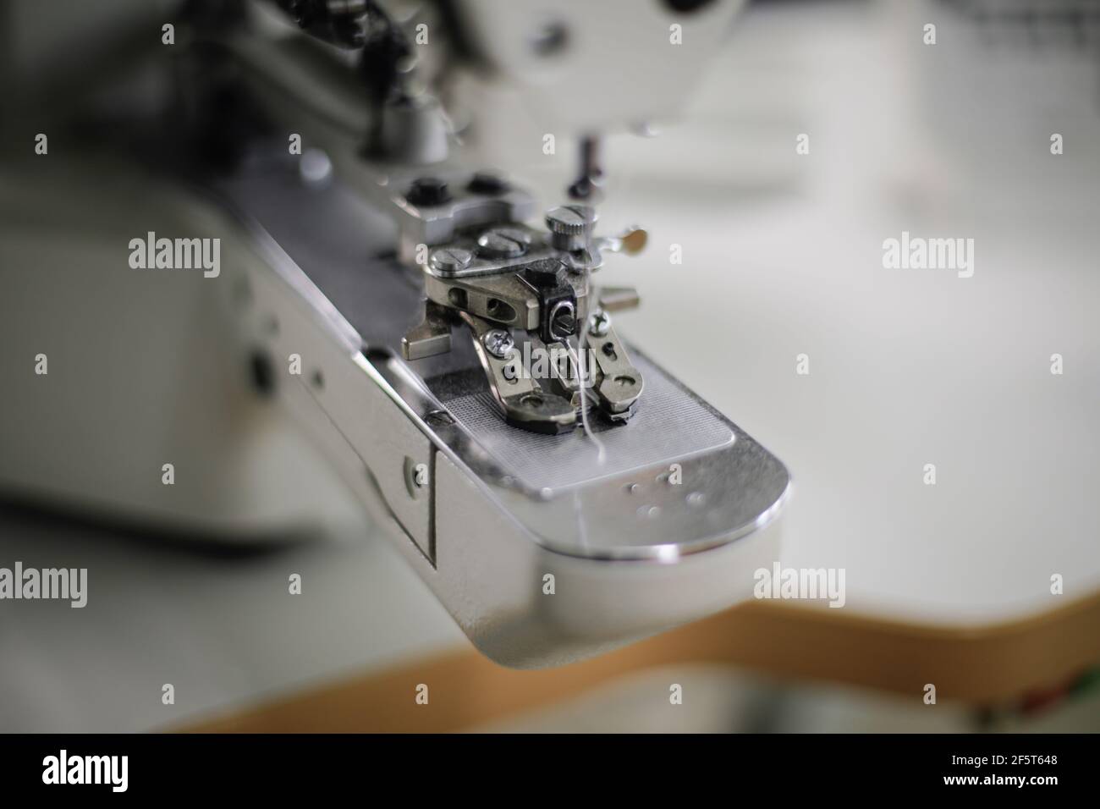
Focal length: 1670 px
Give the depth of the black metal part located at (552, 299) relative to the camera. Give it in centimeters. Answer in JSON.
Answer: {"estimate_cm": 31.3}
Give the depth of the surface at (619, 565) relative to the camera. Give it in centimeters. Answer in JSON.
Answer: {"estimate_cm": 28.2}
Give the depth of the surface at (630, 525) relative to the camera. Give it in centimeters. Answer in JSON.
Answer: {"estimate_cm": 28.9}
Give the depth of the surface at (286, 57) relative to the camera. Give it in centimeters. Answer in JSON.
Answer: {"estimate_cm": 41.5}
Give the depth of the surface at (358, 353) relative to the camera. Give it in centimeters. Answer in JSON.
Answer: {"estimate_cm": 33.3}
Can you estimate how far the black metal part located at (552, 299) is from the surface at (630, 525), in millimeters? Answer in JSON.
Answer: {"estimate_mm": 49}
